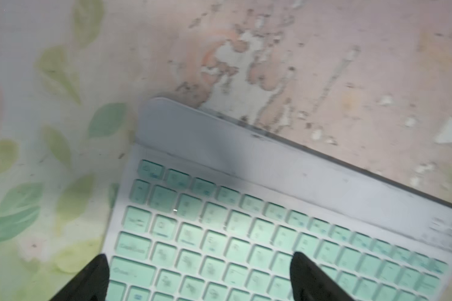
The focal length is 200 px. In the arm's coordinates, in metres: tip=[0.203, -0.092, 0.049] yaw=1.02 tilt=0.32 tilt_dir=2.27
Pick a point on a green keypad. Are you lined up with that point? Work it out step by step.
Green keypad: at (190, 204)
Where the gripper would land: (195, 206)
Gap right in the image: about -0.004 m
Gap up in the image: about 0.002 m
Image right, in the arm's axes = (cos(yaw), sin(yaw)) = (cos(1.02), sin(1.02)) = (0.523, 0.852)
Image up, in the arm's axes = (-sin(yaw), cos(yaw)) = (-0.852, 0.523)
Move = gap right * image right + gap up * image up = -0.004 * (0.523, 0.852) + 0.002 * (-0.852, 0.523) = (-0.004, -0.002) m
Target = tip + move = (0.203, -0.092) + (-0.004, -0.002) = (0.199, -0.094) m
Distance to move = sqrt((-0.004)^2 + (-0.002)^2) = 0.004 m
Lined up (within 0.02 m)? 0.004 < 0.02, so yes
